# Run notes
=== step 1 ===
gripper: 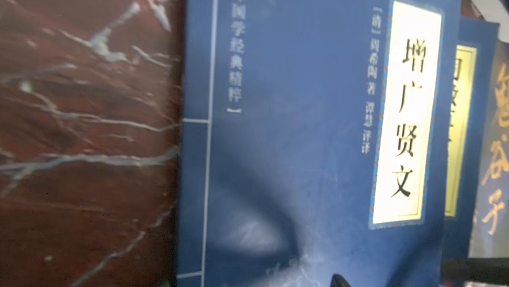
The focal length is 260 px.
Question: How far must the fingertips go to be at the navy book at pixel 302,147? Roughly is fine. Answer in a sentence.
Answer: The Euclidean distance from the gripper fingertips to the navy book at pixel 302,147 is 2 in.

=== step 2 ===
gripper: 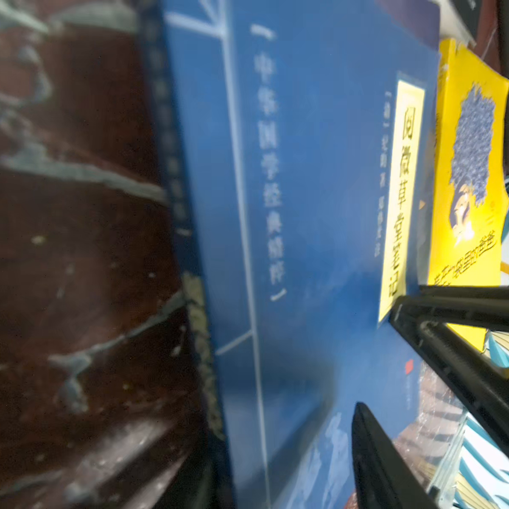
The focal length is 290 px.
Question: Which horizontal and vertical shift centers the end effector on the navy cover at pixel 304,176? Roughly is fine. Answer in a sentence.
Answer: For a straight-on approach to the navy cover at pixel 304,176, shift the end effector 0 in to the right and 3 in up.

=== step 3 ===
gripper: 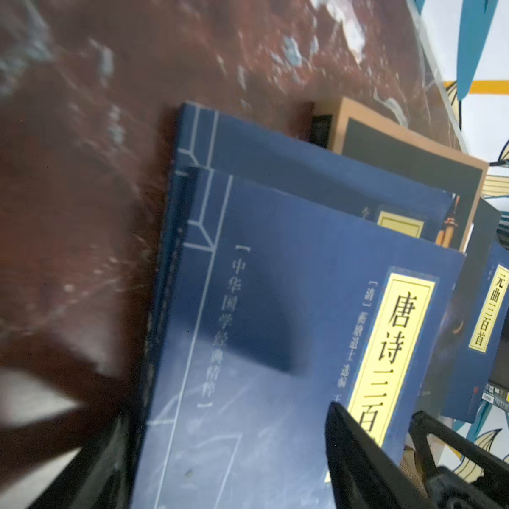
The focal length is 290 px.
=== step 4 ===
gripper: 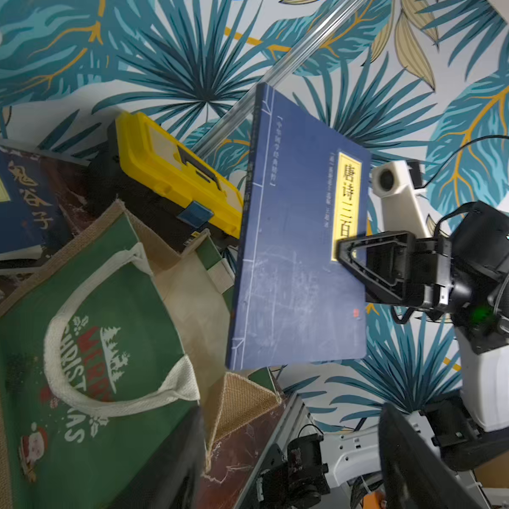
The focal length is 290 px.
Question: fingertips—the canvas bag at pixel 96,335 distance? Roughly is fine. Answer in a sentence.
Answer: The gap from the gripper tips to the canvas bag at pixel 96,335 is around 11 in.

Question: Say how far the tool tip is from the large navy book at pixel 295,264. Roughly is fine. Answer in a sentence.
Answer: Right now, the large navy book at pixel 295,264 is 5 in from the gripper tips.

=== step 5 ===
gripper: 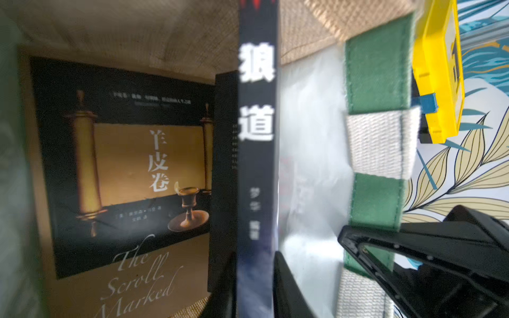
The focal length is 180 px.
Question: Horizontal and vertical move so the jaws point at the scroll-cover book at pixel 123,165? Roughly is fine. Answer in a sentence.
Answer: Getting the TCP in line with the scroll-cover book at pixel 123,165 takes 4 in to the left and 1 in up.

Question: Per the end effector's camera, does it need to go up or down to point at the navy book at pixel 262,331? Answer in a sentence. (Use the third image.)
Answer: Seen from the hand camera, aiming at the navy book at pixel 262,331 calls for a shift up.

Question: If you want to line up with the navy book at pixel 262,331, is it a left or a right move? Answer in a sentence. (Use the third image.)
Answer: Horizontally, the navy book at pixel 262,331 is offset from the gripper to the right.

